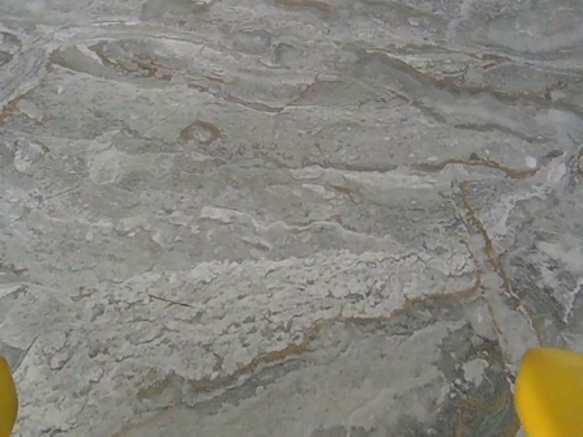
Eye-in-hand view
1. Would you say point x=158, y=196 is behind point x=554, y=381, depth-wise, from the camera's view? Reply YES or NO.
YES
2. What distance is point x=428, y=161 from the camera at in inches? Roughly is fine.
8 inches
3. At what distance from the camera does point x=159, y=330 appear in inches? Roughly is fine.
6 inches
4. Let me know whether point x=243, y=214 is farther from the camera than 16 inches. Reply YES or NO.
NO
